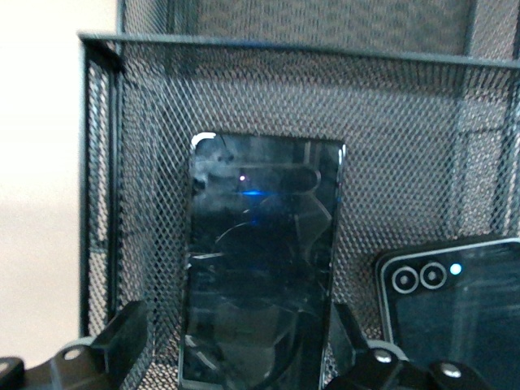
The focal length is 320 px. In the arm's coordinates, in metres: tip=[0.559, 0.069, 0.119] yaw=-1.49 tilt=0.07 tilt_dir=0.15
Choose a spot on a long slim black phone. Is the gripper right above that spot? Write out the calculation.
Long slim black phone: at (260, 268)
Spot straight below the gripper: (241, 310)
Offset right in the picture ≈ 0.010 m
Offset up in the picture ≈ 0.027 m
Picture right, in the arm's axes = (cos(yaw), sin(yaw)) = (cos(-1.49), sin(-1.49)) = (0.081, -0.997)
Picture up, in the arm's axes = (-sin(yaw), cos(yaw)) = (0.997, 0.081)
Move = offset right · picture right + offset up · picture up = 0.010 · (0.081, -0.997) + 0.027 · (0.997, 0.081) = (0.028, -0.008) m
Target = tip + move = (0.559, 0.069) + (0.028, -0.008) = (0.587, 0.061) m
Distance to move = √(0.028² + (-0.008)²) = 0.029 m
Lined up (within 0.02 m)? 0.029 ≥ 0.02, so no
